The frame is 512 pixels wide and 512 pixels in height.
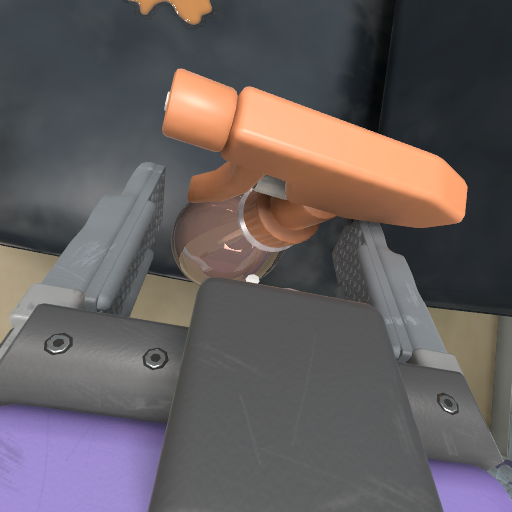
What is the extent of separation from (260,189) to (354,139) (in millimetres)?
45

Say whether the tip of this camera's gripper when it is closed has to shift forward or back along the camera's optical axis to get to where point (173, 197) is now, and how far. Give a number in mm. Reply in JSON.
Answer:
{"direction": "forward", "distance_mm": 147}

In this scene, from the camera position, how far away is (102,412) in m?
0.059

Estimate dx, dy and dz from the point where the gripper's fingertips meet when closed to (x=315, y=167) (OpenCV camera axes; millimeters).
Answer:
(17, -6, -58)

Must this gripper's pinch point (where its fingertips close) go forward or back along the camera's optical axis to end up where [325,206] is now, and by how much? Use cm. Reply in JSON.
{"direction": "back", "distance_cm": 2.7}

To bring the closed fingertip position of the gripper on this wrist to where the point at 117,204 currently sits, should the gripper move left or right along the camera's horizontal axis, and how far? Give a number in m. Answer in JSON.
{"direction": "left", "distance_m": 0.045}

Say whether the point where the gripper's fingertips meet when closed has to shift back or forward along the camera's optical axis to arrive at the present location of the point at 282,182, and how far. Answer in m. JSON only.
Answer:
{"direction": "back", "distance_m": 0.022}

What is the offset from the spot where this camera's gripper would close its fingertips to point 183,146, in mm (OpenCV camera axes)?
(-64, -78, 153)

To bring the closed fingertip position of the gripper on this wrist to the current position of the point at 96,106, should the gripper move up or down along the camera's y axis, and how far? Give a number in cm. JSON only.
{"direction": "up", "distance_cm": 10.4}

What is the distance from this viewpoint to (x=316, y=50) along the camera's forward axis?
36.6 centimetres

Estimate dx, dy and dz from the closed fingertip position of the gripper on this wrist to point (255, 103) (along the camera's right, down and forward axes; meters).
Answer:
(0.000, -0.021, -0.066)

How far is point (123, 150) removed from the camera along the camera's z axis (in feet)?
0.962

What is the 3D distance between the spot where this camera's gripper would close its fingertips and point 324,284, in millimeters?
208

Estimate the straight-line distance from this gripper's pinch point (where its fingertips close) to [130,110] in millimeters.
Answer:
205

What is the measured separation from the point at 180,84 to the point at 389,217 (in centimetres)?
8.5

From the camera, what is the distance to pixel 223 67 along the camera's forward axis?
1.083ft

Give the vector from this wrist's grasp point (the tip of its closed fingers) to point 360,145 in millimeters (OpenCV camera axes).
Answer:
(30, -12, -57)

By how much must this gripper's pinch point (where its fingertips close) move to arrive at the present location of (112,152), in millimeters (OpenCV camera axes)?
(-118, -66, 133)

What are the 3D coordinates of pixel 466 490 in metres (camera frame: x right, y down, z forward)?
(0.036, 0.040, 0.060)
